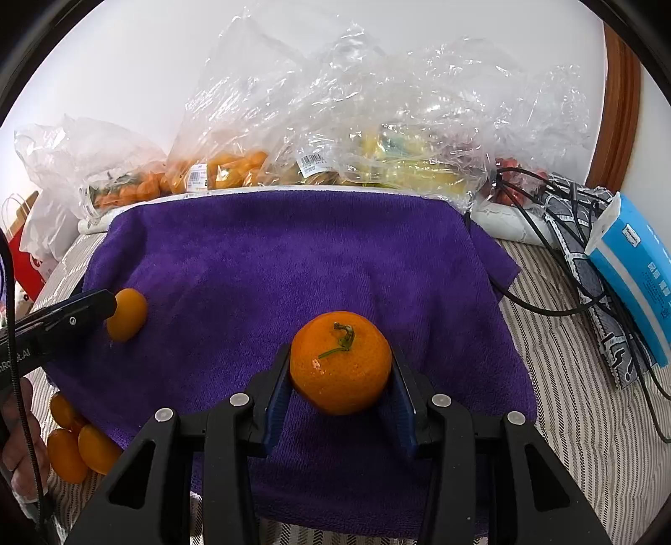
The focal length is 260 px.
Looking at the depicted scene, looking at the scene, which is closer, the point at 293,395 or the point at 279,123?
the point at 293,395

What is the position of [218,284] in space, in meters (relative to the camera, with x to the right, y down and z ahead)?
(-0.092, -0.001, 0.180)

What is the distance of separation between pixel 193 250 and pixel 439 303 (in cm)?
20.9

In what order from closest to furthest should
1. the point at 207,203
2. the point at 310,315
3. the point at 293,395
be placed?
1. the point at 293,395
2. the point at 310,315
3. the point at 207,203

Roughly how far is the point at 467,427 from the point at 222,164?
32.4 centimetres

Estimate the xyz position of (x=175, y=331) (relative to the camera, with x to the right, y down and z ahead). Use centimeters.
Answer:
(-11.6, 3.2, 15.2)

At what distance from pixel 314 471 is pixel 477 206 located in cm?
20.8

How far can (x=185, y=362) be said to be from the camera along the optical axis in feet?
0.45

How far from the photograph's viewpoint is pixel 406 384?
0.09 meters

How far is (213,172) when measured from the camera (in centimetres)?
25.7

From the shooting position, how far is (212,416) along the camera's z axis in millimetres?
66

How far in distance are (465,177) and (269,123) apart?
0.749 ft

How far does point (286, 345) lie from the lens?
0.11m

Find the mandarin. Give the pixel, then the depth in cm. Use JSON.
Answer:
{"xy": [341, 363], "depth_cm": 9.3}

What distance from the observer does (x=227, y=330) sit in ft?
0.50

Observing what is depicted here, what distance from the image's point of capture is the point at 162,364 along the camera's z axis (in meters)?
0.14

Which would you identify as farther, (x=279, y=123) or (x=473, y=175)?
(x=279, y=123)

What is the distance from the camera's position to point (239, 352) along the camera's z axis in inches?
5.60
